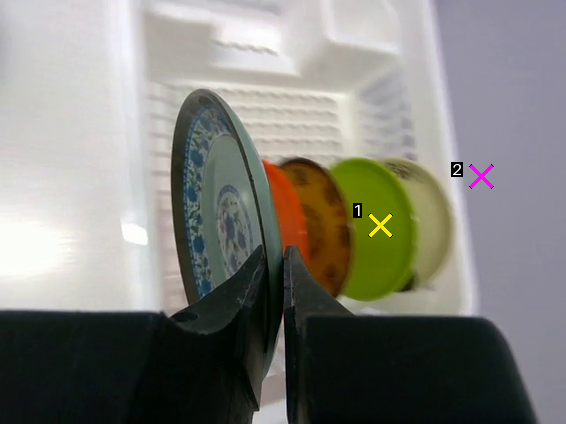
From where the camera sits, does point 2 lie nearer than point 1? No
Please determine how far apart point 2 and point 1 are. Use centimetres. ~20.8 cm
